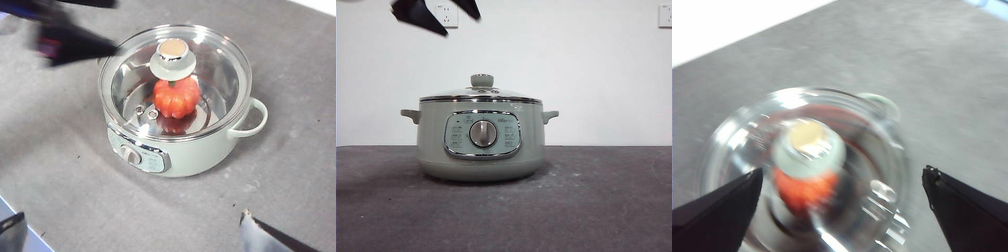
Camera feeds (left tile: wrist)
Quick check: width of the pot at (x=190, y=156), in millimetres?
239 millimetres
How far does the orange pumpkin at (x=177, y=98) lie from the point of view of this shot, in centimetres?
50.3 centimetres
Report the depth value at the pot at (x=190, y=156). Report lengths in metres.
0.463 metres
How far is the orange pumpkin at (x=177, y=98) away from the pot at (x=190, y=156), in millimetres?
104 millimetres
